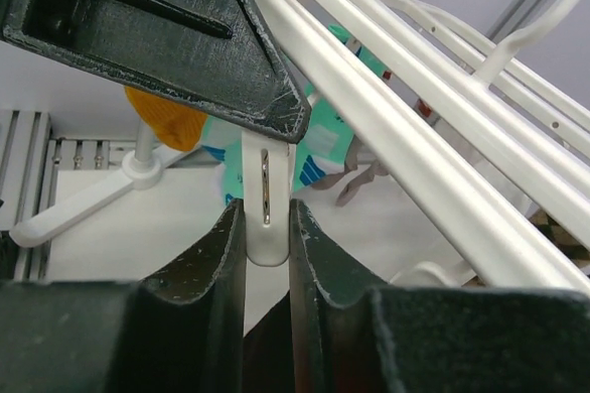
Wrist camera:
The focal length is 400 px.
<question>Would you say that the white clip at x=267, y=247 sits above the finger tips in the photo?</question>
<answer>No.</answer>
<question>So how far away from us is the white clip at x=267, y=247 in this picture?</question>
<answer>Approximately 128 millimetres.</answer>
